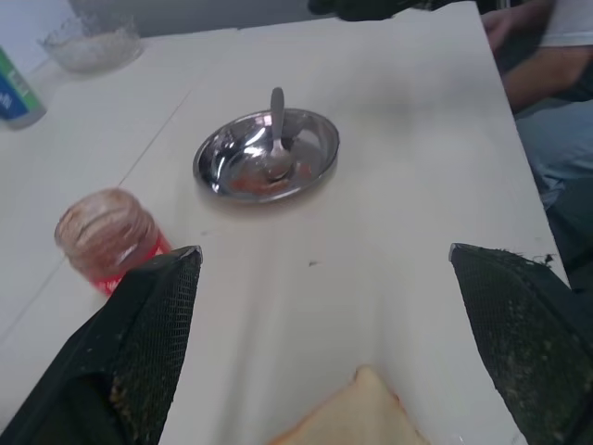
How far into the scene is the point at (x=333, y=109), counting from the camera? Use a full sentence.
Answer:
The estimated depth of the point at (x=333, y=109) from the camera is 417 millimeters.
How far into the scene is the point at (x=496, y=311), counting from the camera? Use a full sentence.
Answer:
The estimated depth of the point at (x=496, y=311) from the camera is 80 millimeters.
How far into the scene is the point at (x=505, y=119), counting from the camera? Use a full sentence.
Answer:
The estimated depth of the point at (x=505, y=119) from the camera is 355 millimeters.
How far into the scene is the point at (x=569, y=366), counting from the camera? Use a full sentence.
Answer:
The estimated depth of the point at (x=569, y=366) from the camera is 59 millimeters.
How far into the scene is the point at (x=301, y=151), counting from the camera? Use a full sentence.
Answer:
The estimated depth of the point at (x=301, y=151) from the camera is 359 millimeters.
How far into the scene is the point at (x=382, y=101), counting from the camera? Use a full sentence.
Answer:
The estimated depth of the point at (x=382, y=101) from the camera is 410 millimeters.
